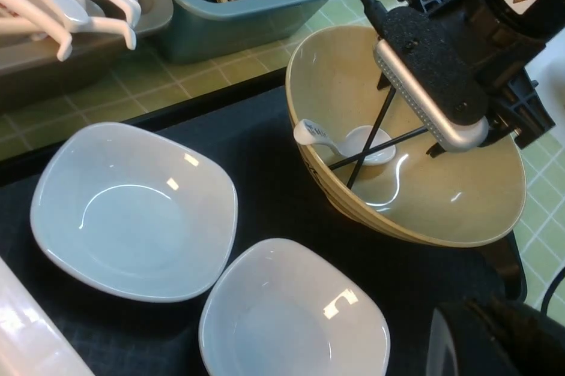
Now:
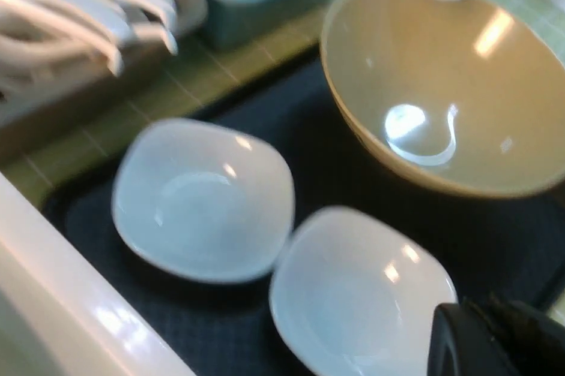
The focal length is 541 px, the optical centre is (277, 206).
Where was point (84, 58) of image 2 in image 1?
[26, 38]
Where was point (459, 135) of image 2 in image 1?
[402, 183]
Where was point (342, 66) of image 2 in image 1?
[299, 96]
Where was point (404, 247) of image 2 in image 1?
[344, 287]
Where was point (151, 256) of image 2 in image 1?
[70, 265]
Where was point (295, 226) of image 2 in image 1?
[236, 252]
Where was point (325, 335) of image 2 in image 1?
[253, 372]
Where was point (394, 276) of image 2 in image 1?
[332, 315]
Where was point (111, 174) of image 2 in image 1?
[37, 170]
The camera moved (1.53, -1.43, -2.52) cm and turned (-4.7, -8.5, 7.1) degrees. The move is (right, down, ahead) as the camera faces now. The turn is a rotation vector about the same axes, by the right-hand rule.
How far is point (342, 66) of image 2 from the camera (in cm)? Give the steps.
In image 1: (299, 96)
Lens distortion: small
Without the rotation = (299, 96) rotated by (4.7, 8.5, -7.1) degrees = (364, 40)
Parallax in y = 40 - 66 = -26 px
Pixels from centre = 40 - 206 = -166 px
Depth = (focal length * move down - pixels from centre * move ahead) / parallax = (541 * (-1.43) - (-166) * (-2.52)) / (-26) = (-773.63 - 418.32) / (-26) = -1191.95 / (-26) = 45.8 cm
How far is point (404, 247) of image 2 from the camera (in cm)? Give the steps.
In image 1: (344, 287)
Lens distortion: small
Without the rotation = (344, 287) rotated by (4.7, 8.5, -7.1) degrees = (434, 230)
Parallax in x = 434 - 404 = 30 px
Pixels from centre = 434 - 277 = 157 px
Depth = (focal length * move right - pixels from centre * move ahead) / parallax = (541 * 1.53 - 157 * (-2.52)) / 30 = (827.73 - (-395.64)) / 30 = 1223.37 / 30 = 40.8 cm
